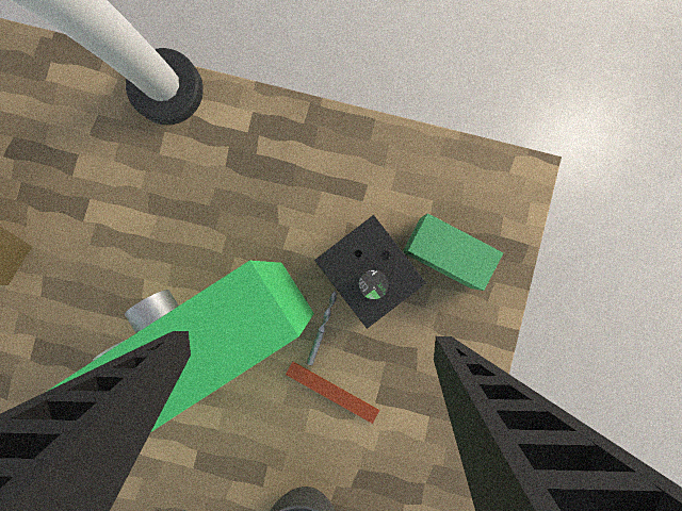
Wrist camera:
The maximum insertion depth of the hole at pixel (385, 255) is 0.4 cm.
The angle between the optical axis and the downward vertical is 2°.
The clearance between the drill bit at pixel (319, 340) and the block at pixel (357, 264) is 0.4 cm.
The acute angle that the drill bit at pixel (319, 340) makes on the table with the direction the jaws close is 71°.
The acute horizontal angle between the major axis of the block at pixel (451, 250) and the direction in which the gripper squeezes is 27°.
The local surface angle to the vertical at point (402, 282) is 90°.
